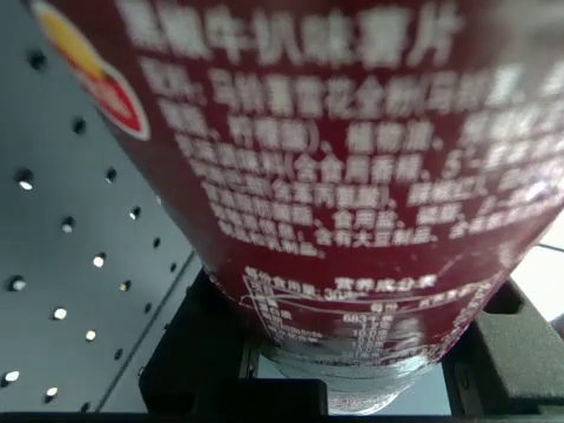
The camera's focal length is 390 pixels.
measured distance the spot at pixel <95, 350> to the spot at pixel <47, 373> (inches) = 0.9
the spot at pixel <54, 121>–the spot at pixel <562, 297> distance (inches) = 12.0
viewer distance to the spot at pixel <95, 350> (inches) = 6.7
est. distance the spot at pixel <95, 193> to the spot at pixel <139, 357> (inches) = 3.8
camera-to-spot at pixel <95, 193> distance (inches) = 5.9
